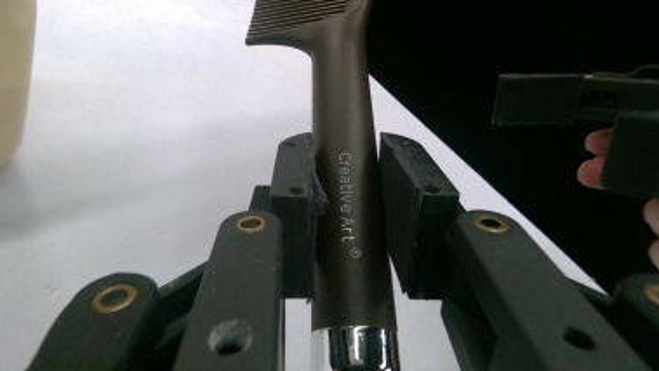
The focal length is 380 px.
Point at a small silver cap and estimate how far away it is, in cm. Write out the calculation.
Pixel: (352, 349)
Endpoints: (312, 348), (397, 348)
Size in pixels = 397 - 312 = 85 px
Actual size ≈ 1.8 cm
Distance = focal length * actual size / size in pixels = 380 * 1.8 / 85 = 8.0 cm
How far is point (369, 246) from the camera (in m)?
0.09
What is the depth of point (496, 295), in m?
0.06
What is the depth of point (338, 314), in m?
0.08
